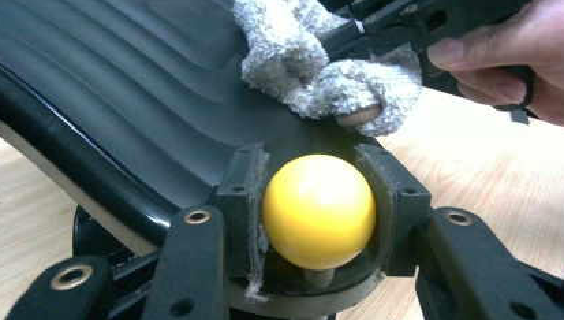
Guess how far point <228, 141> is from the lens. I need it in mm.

Roughly 141 mm from the viewpoint.

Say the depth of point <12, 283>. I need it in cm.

Looks like 20.8 cm.

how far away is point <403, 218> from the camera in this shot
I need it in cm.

7.5 cm.

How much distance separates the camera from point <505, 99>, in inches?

I'd estimate 6.9 in.

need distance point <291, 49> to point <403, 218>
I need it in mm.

Straight line: 117 mm.

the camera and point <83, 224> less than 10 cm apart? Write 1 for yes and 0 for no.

0

